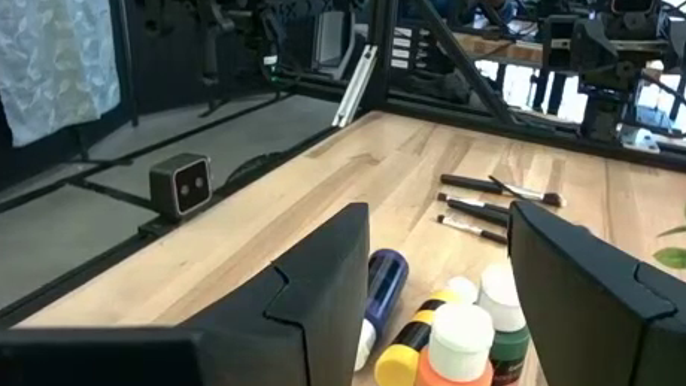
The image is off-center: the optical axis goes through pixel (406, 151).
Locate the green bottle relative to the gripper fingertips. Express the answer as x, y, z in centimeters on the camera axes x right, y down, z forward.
(3.5, 5.2, 12.2)
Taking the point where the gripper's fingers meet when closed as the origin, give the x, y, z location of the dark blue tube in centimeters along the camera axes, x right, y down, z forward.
(-2.1, 6.6, 25.2)
